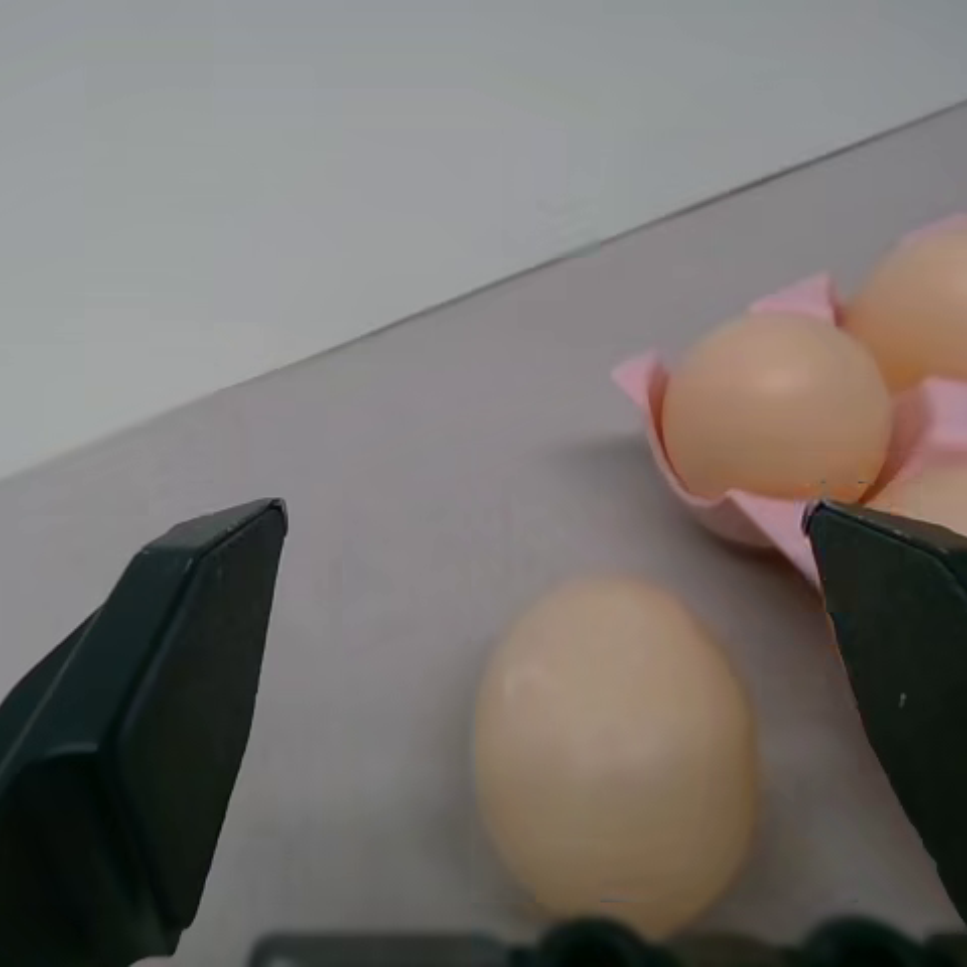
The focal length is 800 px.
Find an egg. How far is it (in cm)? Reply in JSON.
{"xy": [617, 746], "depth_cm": 9.4}
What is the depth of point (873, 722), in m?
0.086
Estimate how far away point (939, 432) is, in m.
0.134
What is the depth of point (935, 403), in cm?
13.8
